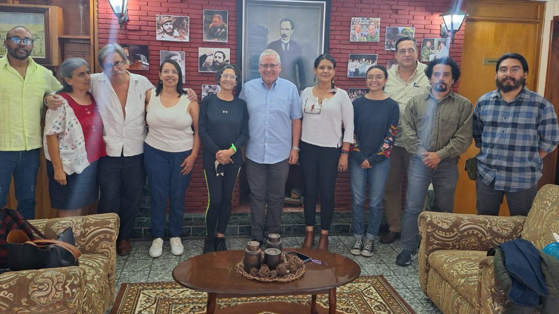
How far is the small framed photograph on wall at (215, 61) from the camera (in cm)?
438.3
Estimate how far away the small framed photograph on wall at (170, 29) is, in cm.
428.5
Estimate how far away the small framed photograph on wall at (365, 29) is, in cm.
455.9
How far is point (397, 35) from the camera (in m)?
4.59
